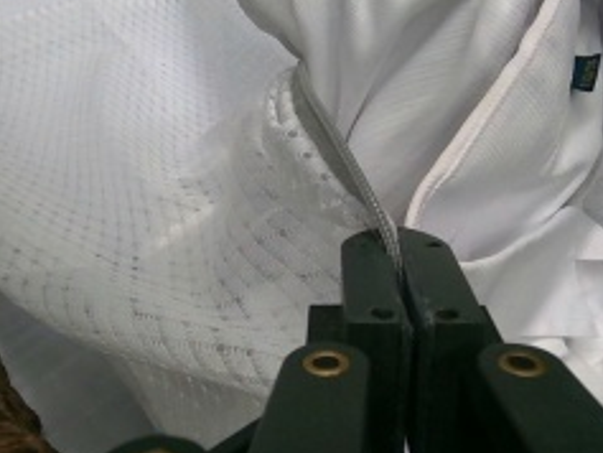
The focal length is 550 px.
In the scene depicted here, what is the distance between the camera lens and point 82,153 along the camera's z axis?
256mm

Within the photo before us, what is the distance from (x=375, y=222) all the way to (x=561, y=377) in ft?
0.172

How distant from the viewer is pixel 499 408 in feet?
0.198

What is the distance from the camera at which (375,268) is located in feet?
0.301

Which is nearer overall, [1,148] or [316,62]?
[316,62]

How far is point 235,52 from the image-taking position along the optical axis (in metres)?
0.308

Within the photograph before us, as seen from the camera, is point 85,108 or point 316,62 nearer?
point 316,62

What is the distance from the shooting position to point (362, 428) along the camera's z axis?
5.7cm

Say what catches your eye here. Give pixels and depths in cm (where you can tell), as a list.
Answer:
- mesh cloth [85,194]
- shirt [431,54]: 12.6 cm

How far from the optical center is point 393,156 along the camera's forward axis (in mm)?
131

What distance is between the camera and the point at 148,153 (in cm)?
26.0

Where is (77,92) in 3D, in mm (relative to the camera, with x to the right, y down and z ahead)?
(-114, -68, 290)

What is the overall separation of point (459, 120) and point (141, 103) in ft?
0.655

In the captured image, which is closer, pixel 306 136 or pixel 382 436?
pixel 382 436

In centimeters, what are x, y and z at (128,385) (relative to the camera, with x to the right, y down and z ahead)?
(-5.4, 5.0, 17.6)

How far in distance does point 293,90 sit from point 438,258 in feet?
0.175

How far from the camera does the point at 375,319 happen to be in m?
0.076
